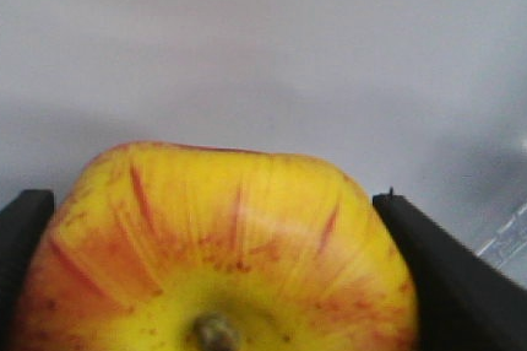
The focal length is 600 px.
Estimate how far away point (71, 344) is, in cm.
8.0
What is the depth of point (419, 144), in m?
0.182
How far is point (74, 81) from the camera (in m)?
0.145
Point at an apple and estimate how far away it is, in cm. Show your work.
Pixel: (196, 273)
Opposite edges: (28, 270), (407, 270)
Size in pixels = 407 - 28 = 379 px
Physical size ≈ 5.4 cm
Depth = focal length * physical size / size in pixels = 600 * 5.4 / 379 = 8.5 cm
